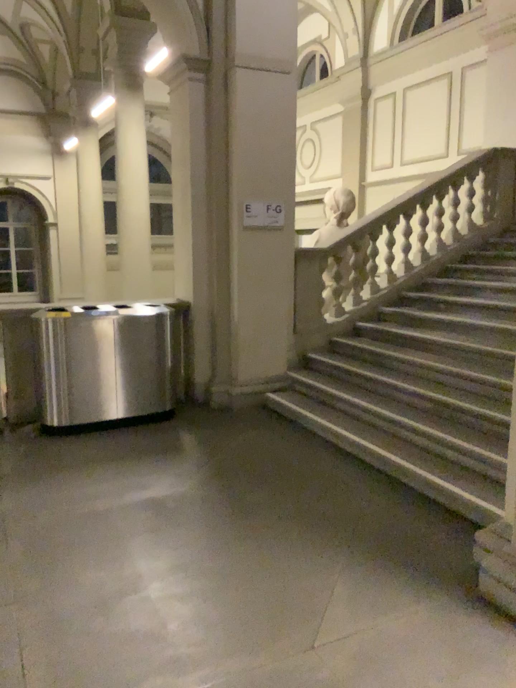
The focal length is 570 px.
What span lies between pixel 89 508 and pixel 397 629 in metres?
1.90

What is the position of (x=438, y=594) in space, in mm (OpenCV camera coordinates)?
(810, 1152, 2570)

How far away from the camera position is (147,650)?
2.21 metres

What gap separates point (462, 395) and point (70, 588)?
3.02m

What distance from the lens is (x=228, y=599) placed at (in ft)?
8.27

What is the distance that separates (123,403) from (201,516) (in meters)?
1.89

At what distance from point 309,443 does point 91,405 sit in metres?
1.84

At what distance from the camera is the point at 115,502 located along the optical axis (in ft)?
11.4

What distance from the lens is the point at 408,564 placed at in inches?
110

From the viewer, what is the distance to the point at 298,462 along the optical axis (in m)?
4.14

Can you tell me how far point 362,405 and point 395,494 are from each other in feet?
4.01

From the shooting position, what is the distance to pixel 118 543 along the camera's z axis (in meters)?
2.99

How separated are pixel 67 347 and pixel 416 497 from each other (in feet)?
9.48

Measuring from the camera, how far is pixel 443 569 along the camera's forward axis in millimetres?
2754

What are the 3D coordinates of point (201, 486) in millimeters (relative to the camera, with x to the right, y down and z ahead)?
(-358, 969, 3713)

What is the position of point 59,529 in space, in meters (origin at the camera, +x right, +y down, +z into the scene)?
(-1.08, 1.05, 3.14)

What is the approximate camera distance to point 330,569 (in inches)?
108

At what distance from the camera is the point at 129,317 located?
4816 millimetres
